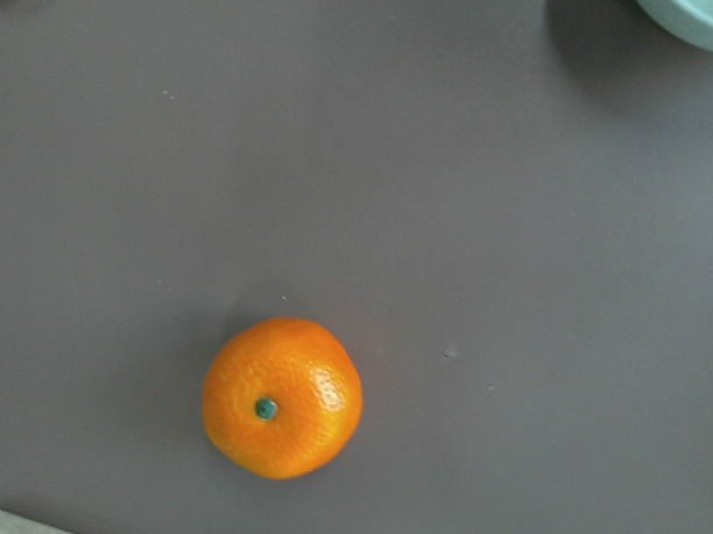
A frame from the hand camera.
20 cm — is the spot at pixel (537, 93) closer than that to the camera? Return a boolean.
false
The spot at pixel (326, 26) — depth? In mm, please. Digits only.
274
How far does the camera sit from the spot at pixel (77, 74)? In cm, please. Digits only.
29.3
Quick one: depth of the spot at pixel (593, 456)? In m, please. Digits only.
0.265
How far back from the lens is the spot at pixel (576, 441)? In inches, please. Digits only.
10.5
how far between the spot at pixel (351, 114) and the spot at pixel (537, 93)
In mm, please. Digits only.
92
